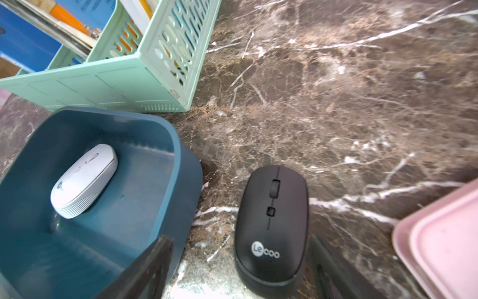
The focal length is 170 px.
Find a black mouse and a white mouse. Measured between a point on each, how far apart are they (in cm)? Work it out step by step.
Black mouse: pixel (272, 216), depth ≈ 13.2 cm
White mouse: pixel (80, 185), depth ≈ 21.6 cm
Gap in the image plane ≈ 23.1 cm
Depth gap = 21.6 - 13.2 = 8.4 cm
Total distance = √(gap in the image plane² + depth gap²) = √(23.1² + 8.4²) = 24.6 cm
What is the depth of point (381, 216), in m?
0.14
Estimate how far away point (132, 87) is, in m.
0.21
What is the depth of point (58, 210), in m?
0.21
